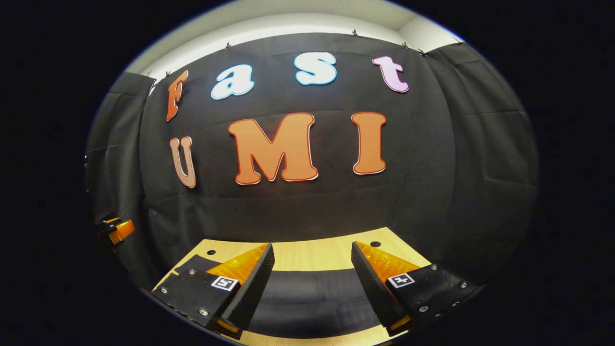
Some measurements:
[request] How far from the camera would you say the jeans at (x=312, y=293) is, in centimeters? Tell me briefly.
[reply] The jeans at (x=312, y=293) sits 37.2 centimeters from the camera.
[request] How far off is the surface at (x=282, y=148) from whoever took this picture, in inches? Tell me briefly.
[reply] The estimated depth of the surface at (x=282, y=148) from the camera is 24.4 inches.
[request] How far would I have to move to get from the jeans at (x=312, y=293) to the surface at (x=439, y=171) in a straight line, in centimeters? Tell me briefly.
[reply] Going straight from the jeans at (x=312, y=293) to the surface at (x=439, y=171) covers 96.3 centimeters.
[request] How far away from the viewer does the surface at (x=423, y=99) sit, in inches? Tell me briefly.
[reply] The depth of the surface at (x=423, y=99) is 24.3 inches.
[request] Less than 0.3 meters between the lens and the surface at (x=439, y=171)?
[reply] no
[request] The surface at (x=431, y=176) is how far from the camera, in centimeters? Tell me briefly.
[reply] From the viewpoint of this photo, the surface at (x=431, y=176) is 69.9 centimeters away.
